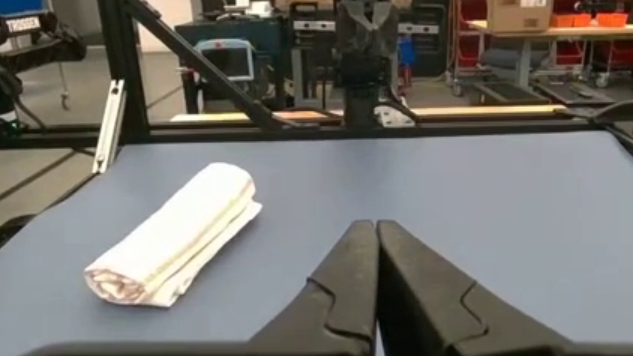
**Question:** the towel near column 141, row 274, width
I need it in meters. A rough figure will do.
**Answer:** 0.07 m wide.

